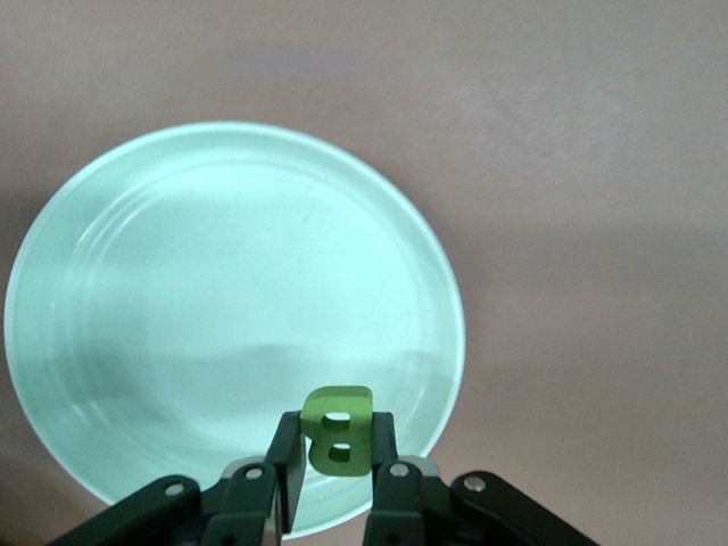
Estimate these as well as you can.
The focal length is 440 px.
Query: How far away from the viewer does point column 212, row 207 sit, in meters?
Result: 0.203m
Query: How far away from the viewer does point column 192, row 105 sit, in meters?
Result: 0.199m
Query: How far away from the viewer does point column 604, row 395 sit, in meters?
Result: 0.247m
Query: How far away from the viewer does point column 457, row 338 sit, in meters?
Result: 0.198m
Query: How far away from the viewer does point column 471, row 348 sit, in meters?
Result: 0.235m
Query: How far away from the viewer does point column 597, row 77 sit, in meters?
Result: 0.207m
